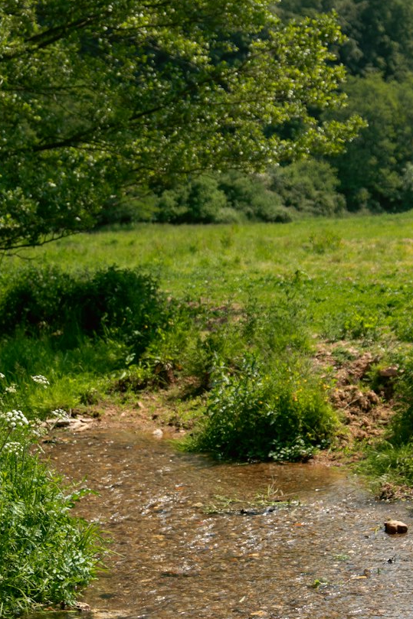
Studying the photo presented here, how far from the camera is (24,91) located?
13546 mm

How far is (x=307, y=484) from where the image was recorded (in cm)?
866

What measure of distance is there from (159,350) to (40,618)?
256 inches

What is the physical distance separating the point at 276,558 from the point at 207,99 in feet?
28.3

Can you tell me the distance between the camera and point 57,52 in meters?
13.5

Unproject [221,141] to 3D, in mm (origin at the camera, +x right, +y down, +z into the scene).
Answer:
(211, -2323, 14079)

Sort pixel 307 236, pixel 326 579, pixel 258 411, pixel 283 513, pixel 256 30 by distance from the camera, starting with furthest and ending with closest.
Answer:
pixel 307 236 → pixel 256 30 → pixel 258 411 → pixel 283 513 → pixel 326 579

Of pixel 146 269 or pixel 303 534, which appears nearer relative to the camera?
pixel 303 534

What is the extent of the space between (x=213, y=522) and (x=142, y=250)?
1978cm

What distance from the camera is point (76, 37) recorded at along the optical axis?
13.9 m

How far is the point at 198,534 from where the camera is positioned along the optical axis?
7.43m

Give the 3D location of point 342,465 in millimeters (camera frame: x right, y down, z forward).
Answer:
(1190, 1364, 9136)

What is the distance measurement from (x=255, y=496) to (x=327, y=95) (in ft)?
27.2

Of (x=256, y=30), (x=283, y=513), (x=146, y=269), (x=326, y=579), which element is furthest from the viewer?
(x=146, y=269)

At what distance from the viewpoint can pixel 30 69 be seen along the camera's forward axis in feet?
43.3

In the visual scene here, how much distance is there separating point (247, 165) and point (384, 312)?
3.16 meters

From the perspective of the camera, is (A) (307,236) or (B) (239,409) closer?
(B) (239,409)

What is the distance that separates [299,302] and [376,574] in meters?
7.42

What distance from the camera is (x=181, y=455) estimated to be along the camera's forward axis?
9678mm

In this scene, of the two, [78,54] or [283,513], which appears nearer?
[283,513]

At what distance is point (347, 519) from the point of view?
769cm

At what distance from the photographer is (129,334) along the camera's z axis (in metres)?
12.7

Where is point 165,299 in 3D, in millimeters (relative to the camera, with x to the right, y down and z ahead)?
(-577, -143, 14554)
